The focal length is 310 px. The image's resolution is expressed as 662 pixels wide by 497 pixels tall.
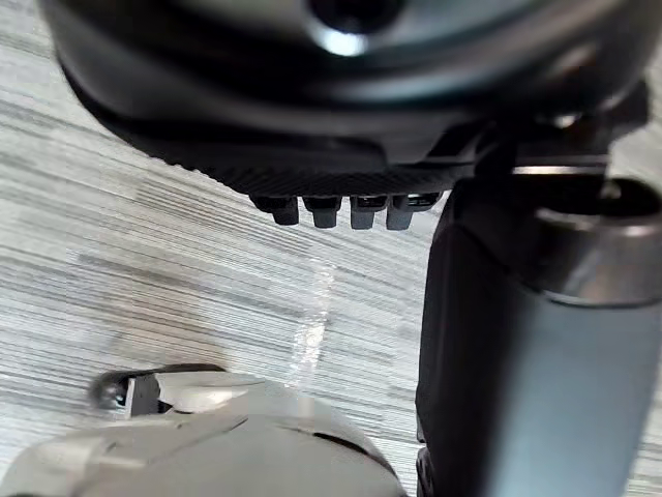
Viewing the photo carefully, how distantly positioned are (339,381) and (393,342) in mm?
137

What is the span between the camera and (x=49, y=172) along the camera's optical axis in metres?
0.473

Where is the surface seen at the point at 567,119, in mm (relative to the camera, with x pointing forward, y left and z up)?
(40, -29, 19)

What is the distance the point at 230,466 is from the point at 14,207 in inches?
23.52

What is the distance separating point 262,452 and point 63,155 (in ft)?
1.980

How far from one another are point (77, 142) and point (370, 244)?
533mm

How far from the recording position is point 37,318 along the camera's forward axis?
0.446m

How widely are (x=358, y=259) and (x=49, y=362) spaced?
1.709 feet

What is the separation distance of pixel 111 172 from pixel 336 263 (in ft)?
1.344

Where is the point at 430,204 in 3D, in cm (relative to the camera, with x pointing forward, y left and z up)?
(8.9, -2.5, 1.8)

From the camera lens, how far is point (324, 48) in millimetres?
35

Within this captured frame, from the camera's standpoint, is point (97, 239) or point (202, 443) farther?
point (97, 239)

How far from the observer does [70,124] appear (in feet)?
1.610

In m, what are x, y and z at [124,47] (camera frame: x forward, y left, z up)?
(0.036, 0.026, 0.026)

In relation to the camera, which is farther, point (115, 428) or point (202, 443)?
point (115, 428)

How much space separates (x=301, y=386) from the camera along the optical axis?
1.836ft

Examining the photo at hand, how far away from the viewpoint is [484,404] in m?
0.041

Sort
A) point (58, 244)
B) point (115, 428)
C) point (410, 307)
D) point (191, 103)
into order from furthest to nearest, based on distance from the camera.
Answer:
point (410, 307) > point (58, 244) > point (115, 428) > point (191, 103)

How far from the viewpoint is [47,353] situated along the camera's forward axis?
0.445 metres

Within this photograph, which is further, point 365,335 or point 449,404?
point 365,335

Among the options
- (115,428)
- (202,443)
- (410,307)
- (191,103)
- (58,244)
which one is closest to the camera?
(191,103)

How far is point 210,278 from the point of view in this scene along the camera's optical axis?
1.740 ft

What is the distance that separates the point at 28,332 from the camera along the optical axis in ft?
1.445
